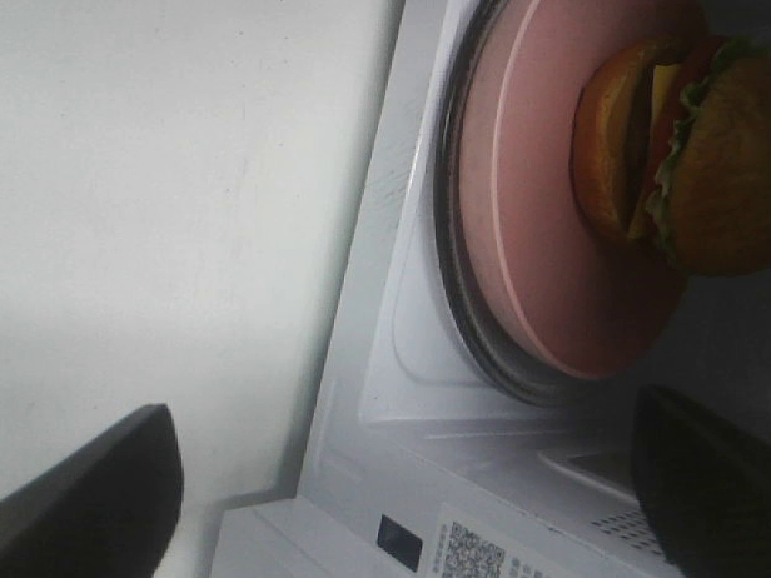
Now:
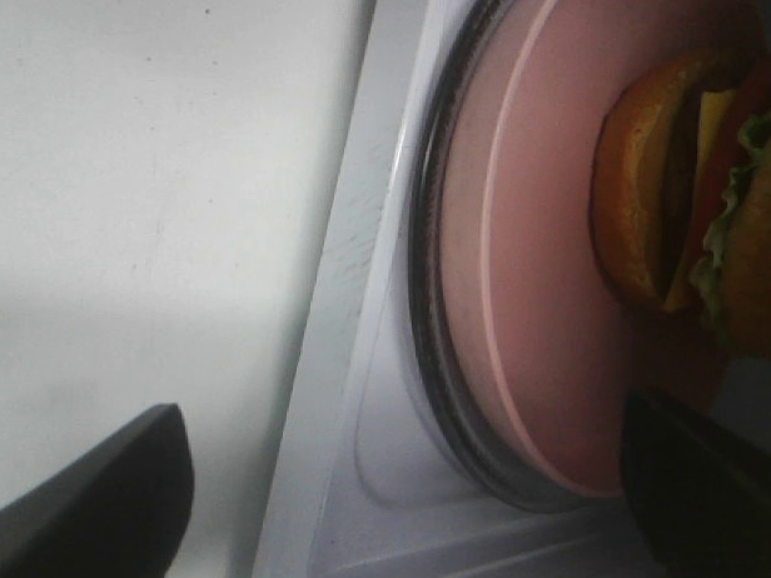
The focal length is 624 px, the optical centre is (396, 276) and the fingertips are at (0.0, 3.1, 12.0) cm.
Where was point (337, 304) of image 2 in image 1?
[378, 221]
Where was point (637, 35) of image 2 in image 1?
[607, 23]
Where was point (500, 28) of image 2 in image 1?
[502, 13]
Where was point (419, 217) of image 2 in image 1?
[442, 160]
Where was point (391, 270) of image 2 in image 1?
[420, 196]
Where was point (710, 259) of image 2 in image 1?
[660, 191]
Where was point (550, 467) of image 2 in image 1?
[549, 354]
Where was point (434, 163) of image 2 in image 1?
[454, 115]
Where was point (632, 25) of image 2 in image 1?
[604, 15]
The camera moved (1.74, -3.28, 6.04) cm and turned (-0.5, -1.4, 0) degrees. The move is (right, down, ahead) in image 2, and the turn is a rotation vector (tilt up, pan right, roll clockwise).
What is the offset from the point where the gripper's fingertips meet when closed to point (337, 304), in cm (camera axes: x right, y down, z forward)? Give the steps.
In image 1: (378, 221)
Lens distortion: small
Without the rotation = (378, 221) rotated by (0.5, 1.4, 0) degrees = (393, 216)
Parallax in y = 216 - 304 = -88 px
Pixels from centre = 216 - 276 = -60 px
Depth = (focal length * move down - pixels from centre * move ahead) / parallax = (624 * (-3.28) - (-60) * 6.04) / (-88) = (-2046.72 - (-362.4)) / (-88) = -1684.32 / (-88) = 19.1 cm
Right of the camera = (x - centre x) * depth / focal length = (337 - 396) * 19.1 / 624 = -1.8 cm
Down from the camera = (y - centre y) * depth / focal length = (304 - 276) * 19.1 / 624 = 0.9 cm
From the fingertips = (right, down, depth) - fingertips = (-1.8, 0.9, 19.1) - (0.0, 3.1, 12.0) = (-1.8, -2.2, 7.1) cm
If I closed now, would that point be between the fingertips? no
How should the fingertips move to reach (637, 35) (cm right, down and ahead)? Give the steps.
In image 1: (607, 23)
Lens distortion: small
Without the rotation = (607, 23) rotated by (0.5, 1.4, 0) degrees = (625, 14)
Parallax in y = 14 - 35 = -21 px
Pixels from centre = 14 - 276 = -262 px
Depth = (focal length * move down - pixels from centre * move ahead) / parallax = (624 * (-3.28) - (-262) * 6.04) / (-21) = (-2046.72 - (-1582.48)) / (-21) = -464.24 / (-21) = 22.1 cm
Right of the camera ~ 8.5 cm
Down from the camera ~ -8.4 cm
From the fingertips = (right, down, depth) - fingertips = (8.5, -8.4, 22.1) - (0.0, 3.1, 12.0) = (8.5, -11.5, 10.1) cm
If I closed now, would that point be between the fingertips? no
